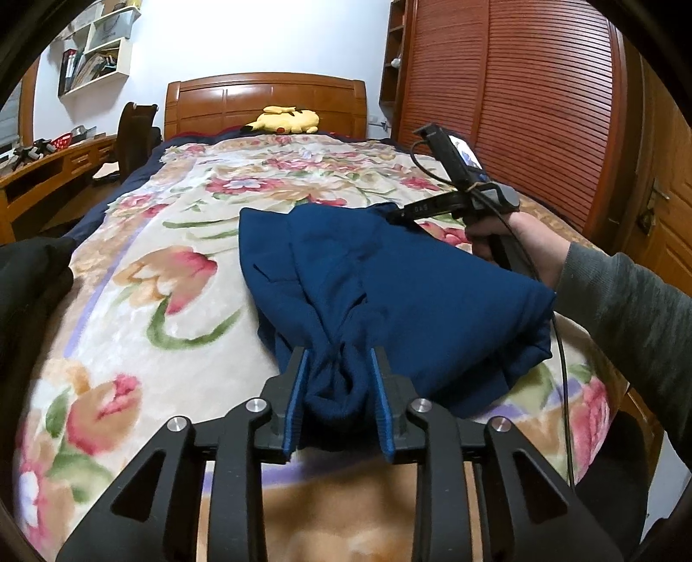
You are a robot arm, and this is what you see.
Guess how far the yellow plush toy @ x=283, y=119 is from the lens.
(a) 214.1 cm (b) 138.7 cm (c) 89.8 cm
b
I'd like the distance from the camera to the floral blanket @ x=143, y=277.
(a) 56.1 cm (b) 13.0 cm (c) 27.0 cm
c
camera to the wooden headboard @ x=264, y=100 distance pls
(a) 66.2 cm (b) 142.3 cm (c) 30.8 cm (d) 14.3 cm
b
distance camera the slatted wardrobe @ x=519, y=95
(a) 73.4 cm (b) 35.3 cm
a
